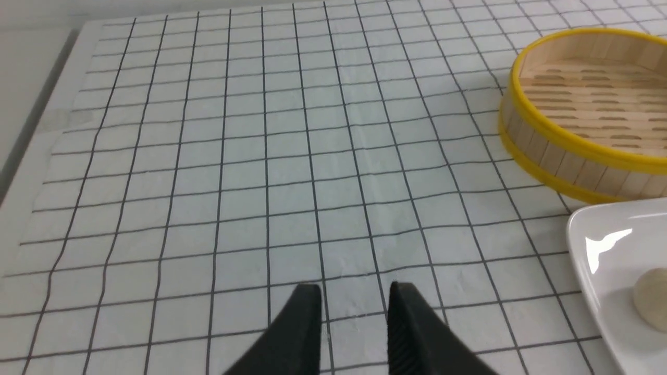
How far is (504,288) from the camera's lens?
402 millimetres

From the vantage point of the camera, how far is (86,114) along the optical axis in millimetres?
565

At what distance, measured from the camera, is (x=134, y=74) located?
0.615 m

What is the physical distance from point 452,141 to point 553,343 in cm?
23.3

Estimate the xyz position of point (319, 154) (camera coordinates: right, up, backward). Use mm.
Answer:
(-19, 42, -510)

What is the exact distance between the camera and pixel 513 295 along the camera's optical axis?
397 mm

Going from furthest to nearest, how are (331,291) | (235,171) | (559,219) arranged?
1. (235,171)
2. (559,219)
3. (331,291)

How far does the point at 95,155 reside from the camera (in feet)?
1.704

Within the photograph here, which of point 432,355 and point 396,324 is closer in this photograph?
point 432,355

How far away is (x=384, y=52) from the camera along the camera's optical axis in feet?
2.067

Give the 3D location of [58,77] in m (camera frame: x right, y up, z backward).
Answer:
(-0.367, 0.152, -0.622)

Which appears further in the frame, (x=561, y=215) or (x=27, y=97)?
(x=27, y=97)

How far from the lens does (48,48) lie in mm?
660

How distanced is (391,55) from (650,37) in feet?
0.972

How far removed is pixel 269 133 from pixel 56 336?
0.927ft

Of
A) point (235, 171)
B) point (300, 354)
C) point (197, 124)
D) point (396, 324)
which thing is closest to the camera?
point (300, 354)

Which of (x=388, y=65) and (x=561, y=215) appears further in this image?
(x=388, y=65)

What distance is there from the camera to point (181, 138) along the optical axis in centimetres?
53.4

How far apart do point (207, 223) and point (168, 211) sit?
45 mm

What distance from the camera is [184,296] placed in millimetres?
405

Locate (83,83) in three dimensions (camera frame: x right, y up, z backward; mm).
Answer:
(-324, 141, -605)

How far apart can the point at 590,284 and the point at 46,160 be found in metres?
0.551

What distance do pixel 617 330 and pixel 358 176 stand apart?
10.33 inches
